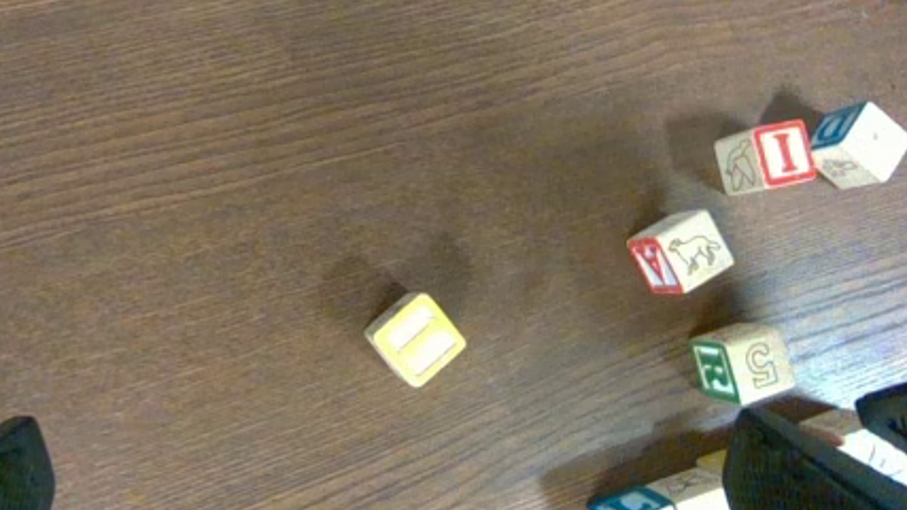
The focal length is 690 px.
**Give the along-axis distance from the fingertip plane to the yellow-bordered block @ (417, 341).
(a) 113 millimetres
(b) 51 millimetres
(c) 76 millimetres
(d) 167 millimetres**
(d) 167 millimetres

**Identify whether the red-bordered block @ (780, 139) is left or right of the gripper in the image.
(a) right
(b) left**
(a) right

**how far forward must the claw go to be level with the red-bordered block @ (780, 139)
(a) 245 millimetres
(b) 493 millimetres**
(a) 245 millimetres

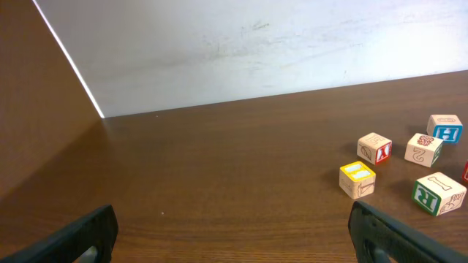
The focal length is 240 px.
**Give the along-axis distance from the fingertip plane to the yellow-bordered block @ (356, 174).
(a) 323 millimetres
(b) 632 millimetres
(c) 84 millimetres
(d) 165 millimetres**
(d) 165 millimetres

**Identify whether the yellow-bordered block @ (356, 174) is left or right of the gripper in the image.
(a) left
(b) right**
(b) right

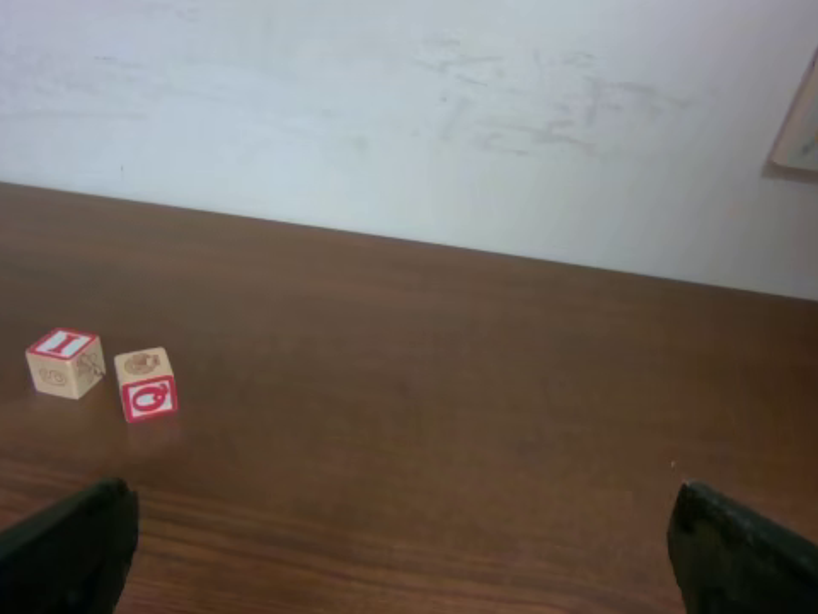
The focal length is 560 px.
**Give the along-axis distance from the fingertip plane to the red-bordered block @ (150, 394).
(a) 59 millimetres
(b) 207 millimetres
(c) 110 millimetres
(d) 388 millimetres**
(b) 207 millimetres

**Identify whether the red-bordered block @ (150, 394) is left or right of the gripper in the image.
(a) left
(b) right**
(a) left

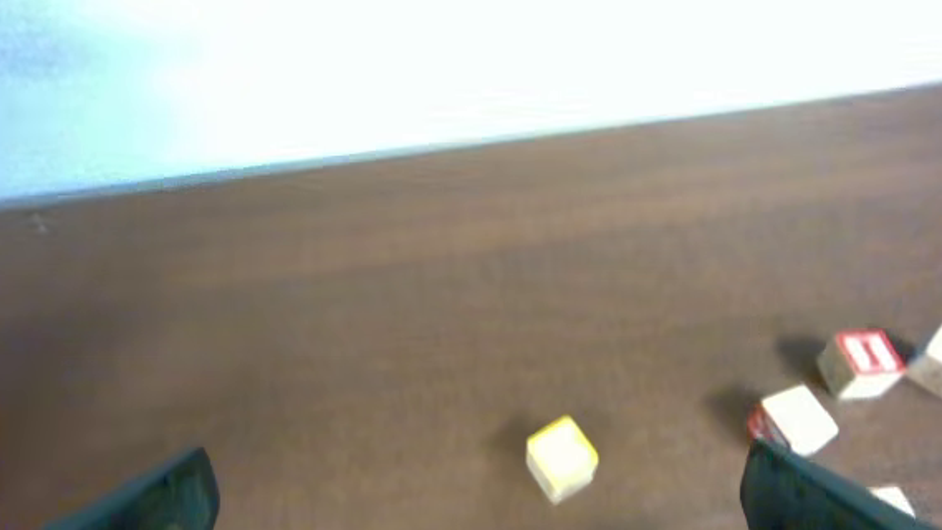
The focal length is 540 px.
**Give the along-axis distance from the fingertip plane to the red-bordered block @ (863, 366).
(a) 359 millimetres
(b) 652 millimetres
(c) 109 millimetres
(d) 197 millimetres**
(d) 197 millimetres

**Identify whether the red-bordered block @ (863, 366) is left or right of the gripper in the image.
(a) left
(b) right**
(b) right

